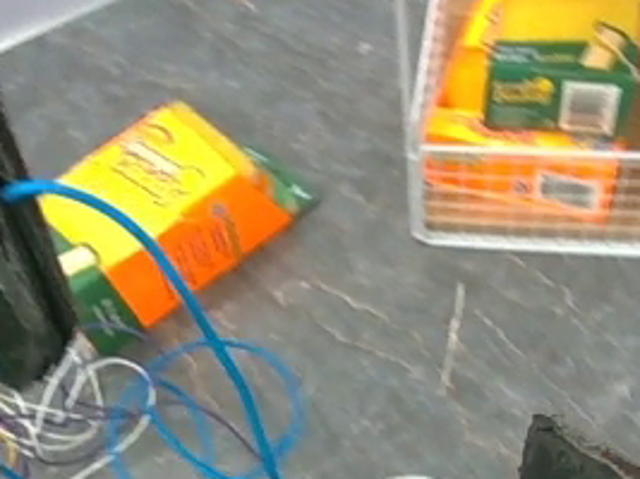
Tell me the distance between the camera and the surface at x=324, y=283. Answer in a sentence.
I'd estimate 532 mm.

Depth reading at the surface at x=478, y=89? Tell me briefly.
About 527 mm.

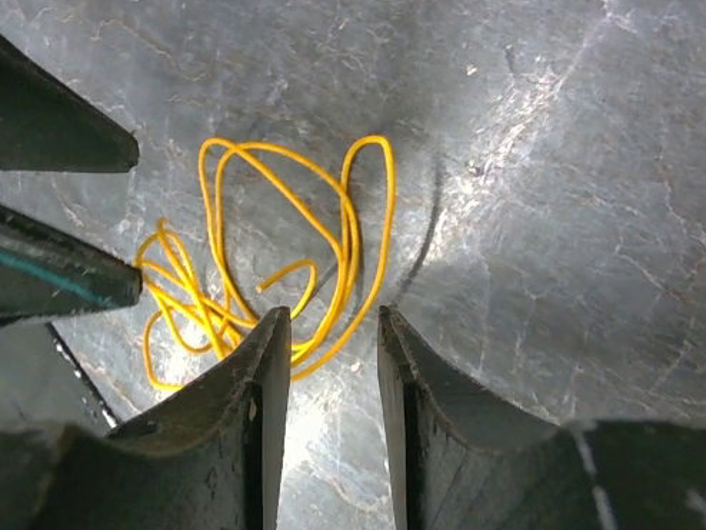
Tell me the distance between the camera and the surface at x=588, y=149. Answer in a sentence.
I'd estimate 134 mm.

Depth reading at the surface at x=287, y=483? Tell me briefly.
About 207 mm.

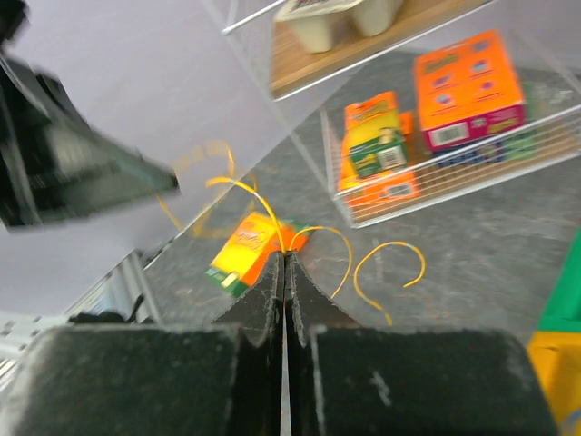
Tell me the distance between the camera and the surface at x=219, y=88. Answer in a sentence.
I'd estimate 713 mm.

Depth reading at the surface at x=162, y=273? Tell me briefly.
About 681 mm.

